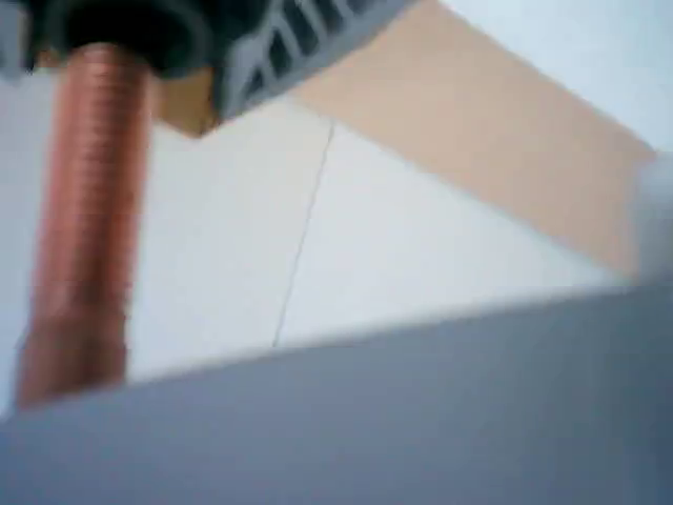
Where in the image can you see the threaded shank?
(89,189)

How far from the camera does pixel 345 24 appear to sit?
0.222 feet

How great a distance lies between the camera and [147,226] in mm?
395

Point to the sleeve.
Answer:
(99, 158)
